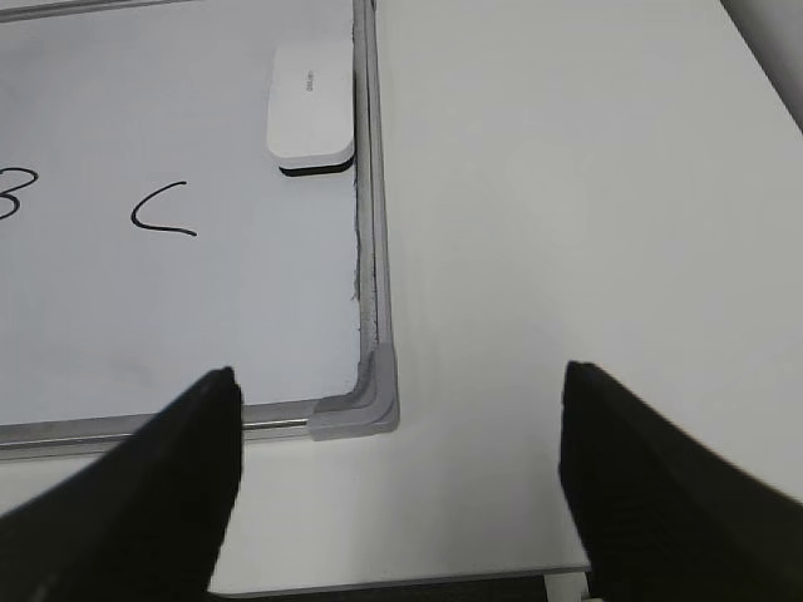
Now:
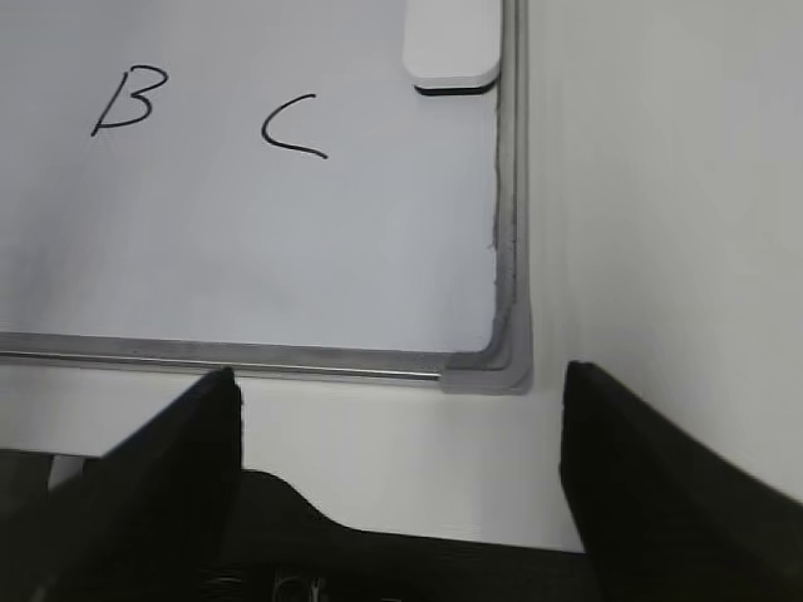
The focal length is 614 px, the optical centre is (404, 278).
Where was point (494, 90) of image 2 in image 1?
[353, 167]
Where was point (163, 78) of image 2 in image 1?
[33, 177]
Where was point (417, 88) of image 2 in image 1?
[281, 169]
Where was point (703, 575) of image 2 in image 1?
on the gripper
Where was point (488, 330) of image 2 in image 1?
[354, 373]
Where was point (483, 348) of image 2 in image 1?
[350, 389]
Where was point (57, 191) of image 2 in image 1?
out of view
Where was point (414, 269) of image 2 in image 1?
[282, 325]
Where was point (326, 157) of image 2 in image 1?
[195, 235]
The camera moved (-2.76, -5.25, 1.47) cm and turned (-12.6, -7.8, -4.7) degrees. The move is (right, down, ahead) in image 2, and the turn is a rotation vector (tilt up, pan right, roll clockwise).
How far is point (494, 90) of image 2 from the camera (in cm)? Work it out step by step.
Same point in image 1: (353, 167)
Lens distortion: small
Without the rotation = (353, 167) rotated by (12.6, 7.8, 4.7) degrees = (452, 19)
Disparity in y = 19 - 90 = -71 px
Pixels from centre = 19 - 278 = -259 px
Depth = (focal length * move down - pixels from centre * move ahead) / disparity = (614 * (-5.25) - (-259) * 1.47) / (-71) = (-3223.5 - (-380.73)) / (-71) = -2842.77 / (-71) = 40.0 cm
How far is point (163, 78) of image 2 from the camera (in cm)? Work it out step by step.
Same point in image 1: (33, 177)
Lens distortion: small
Without the rotation = (33, 177) rotated by (12.6, 7.8, 4.7) degrees = (134, 16)
Disparity in y = 16 - 78 = -62 px
Pixels from centre = 16 - 278 = -262 px
Depth = (focal length * move down - pixels from centre * move ahead) / disparity = (614 * (-5.25) - (-262) * 1.47) / (-62) = (-3223.5 - (-385.14)) / (-62) = -2838.36 / (-62) = 45.8 cm
